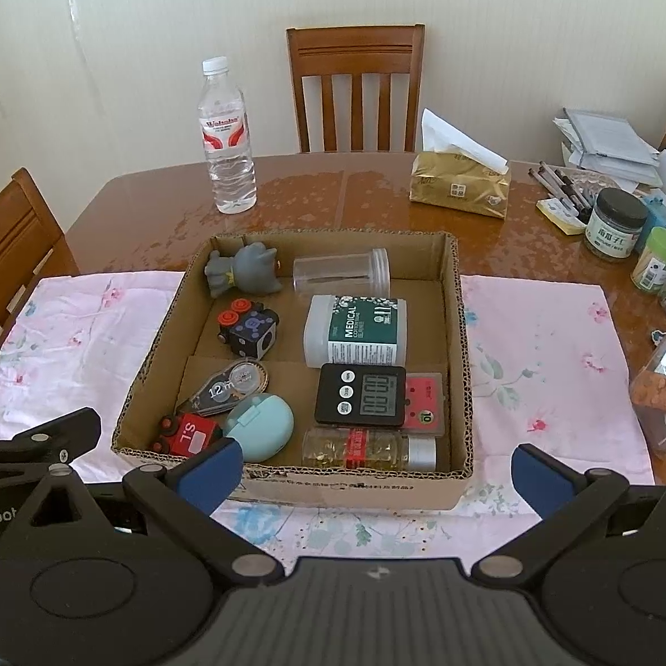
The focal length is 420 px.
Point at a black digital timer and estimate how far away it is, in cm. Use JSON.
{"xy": [353, 394], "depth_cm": 32.1}
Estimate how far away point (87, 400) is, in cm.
34.8
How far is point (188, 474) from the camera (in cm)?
9.7
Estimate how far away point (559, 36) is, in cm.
90.1
